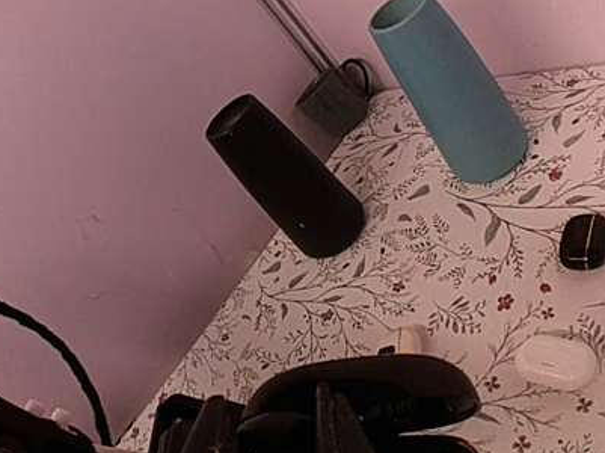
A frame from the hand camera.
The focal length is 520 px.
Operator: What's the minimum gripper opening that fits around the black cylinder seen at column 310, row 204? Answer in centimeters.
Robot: 8.4 centimeters
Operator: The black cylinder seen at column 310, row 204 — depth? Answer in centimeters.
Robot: 59.2 centimeters
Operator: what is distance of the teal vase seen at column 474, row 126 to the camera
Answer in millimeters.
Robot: 491 millimeters
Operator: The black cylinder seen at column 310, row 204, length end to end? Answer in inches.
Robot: 8.8 inches
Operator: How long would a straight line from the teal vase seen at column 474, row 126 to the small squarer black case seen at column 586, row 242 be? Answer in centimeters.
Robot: 16.8 centimeters
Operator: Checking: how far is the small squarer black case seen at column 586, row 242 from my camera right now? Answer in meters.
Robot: 0.370 meters
